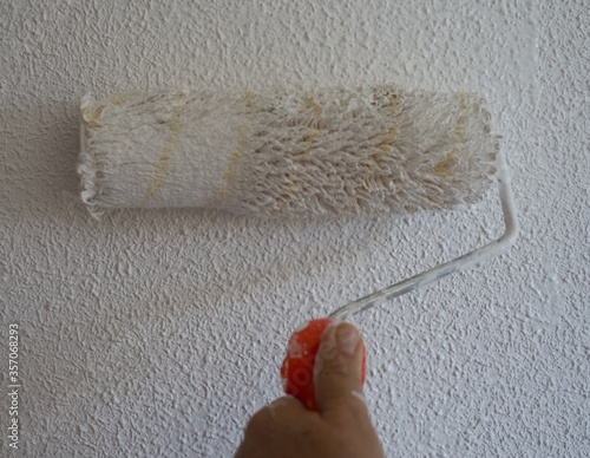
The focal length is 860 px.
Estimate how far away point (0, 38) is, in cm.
48.3
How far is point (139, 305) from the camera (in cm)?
50.8
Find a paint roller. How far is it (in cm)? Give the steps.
Location: (297, 162)
Edges: (82, 148), (506, 180)
Size in pixels = √((506 - 82)² + (180 - 148)²) = 425 px
Real size ≈ 23.5 cm
Distance = focal length × real size / size in pixels = 860 × 23.5 / 425 = 47.6 cm
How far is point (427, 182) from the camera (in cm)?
48.6
